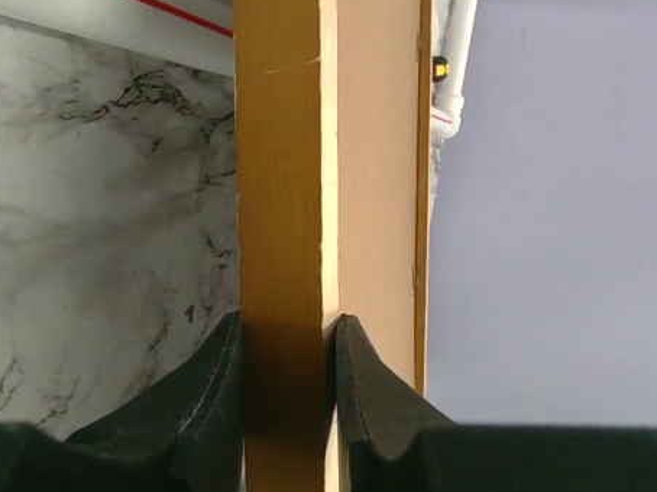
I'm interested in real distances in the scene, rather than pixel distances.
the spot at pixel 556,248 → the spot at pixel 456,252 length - 13.6 cm
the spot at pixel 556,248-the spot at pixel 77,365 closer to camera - The spot at pixel 77,365
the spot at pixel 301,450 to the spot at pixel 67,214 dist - 11.1 cm
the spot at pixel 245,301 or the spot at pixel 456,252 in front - The spot at pixel 245,301
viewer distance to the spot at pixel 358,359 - 10.8 cm
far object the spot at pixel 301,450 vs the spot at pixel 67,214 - The spot at pixel 67,214
